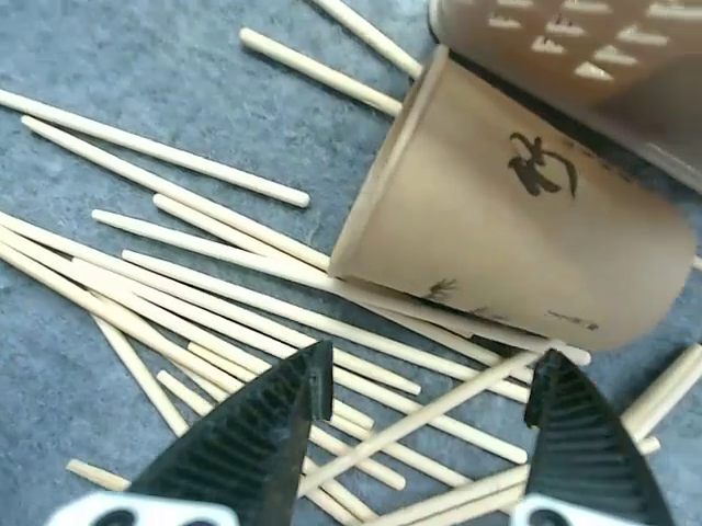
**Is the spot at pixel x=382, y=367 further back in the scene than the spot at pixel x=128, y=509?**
Yes

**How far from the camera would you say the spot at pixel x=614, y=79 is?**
0.141 m

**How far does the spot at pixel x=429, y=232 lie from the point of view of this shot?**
0.122 m

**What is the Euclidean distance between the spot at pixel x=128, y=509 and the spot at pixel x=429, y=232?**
0.083 m

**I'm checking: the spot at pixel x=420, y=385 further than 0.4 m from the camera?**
No

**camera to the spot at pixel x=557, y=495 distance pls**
0.079 m

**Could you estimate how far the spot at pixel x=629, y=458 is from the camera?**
0.086 m

